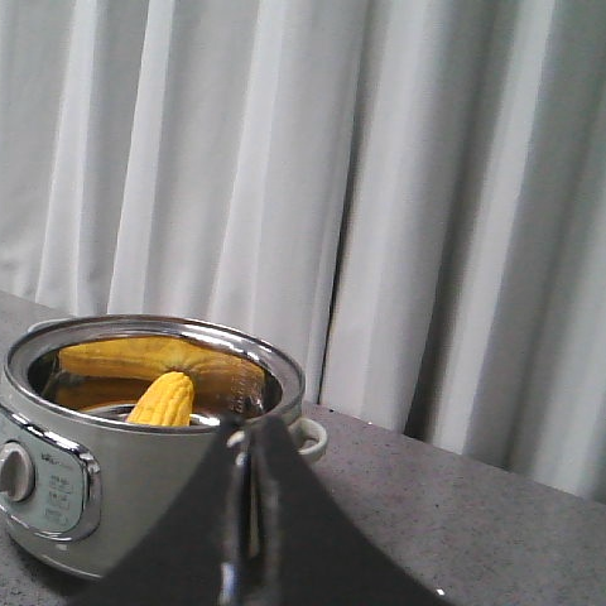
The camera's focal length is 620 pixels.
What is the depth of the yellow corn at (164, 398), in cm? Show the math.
Physical size: about 4.2 cm
Edge pixels: (141, 396), (192, 401)
Size in the image = sqrt((192 - 141)^2 + (401 - 396)^2) = 51 px
Depth = focal length * physical size / size in the image = 620 * 4.2 / 51 = 51.1 cm
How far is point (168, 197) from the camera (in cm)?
87.9
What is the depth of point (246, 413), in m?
0.559
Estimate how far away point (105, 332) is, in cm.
56.2
